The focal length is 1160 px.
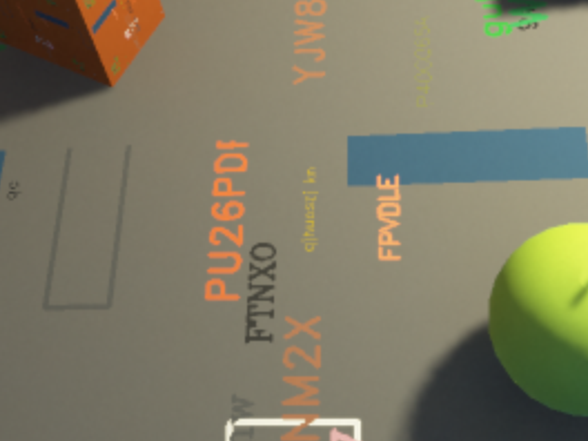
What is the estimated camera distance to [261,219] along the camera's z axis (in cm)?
57.0

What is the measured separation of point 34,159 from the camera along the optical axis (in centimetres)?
60.3

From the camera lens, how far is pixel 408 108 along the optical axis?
23.30 inches

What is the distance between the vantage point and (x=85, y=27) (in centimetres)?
57.6

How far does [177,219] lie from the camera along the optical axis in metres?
0.575

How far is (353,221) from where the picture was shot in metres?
0.563

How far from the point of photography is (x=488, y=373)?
518 mm

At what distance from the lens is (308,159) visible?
58.4cm
